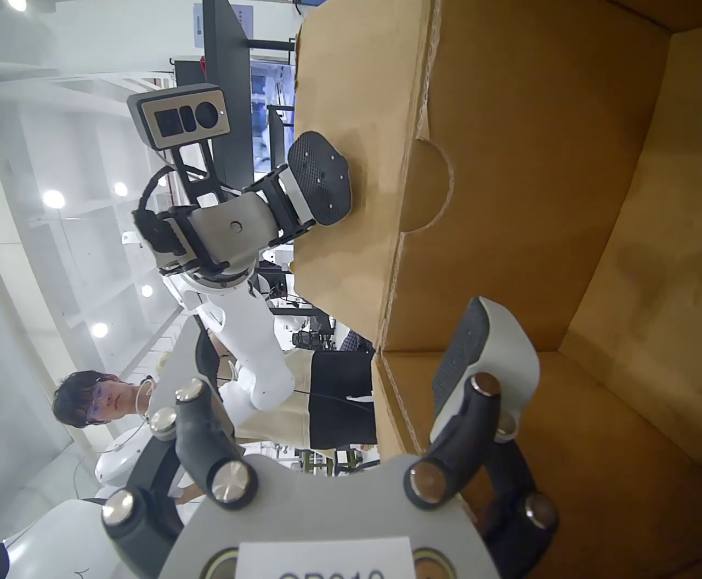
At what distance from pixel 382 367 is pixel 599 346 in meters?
0.153

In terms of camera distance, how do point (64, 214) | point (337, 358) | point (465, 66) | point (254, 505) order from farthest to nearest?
1. point (64, 214)
2. point (337, 358)
3. point (465, 66)
4. point (254, 505)

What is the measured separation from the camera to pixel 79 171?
3.421 meters

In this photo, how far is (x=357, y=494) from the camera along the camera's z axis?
0.055 m

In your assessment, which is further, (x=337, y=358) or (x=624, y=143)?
(x=337, y=358)

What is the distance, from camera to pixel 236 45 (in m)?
0.642

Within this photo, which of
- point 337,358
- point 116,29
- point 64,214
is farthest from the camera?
point 64,214

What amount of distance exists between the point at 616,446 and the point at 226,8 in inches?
36.56

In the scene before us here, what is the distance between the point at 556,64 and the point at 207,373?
21.9 cm

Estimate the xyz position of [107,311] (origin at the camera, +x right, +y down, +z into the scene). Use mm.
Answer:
(-3777, 383, 4020)

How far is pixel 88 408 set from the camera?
845 millimetres

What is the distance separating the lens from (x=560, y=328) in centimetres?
20.1

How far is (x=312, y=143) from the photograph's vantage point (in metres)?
0.168

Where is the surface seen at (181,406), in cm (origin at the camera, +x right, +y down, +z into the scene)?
(-4.7, 3.4, 7.4)

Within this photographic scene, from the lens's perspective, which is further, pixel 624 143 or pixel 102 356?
pixel 102 356

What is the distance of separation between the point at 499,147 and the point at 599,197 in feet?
0.271

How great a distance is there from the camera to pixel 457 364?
0.086 m

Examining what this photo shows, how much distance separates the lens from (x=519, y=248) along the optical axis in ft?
0.556

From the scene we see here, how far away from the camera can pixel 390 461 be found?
0.062 meters

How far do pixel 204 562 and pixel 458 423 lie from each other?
0.198 feet

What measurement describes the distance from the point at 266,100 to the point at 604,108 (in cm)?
321.2

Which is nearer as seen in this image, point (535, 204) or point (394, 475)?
point (394, 475)

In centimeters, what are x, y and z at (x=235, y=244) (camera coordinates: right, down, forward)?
(-8.0, -3.0, 18.9)
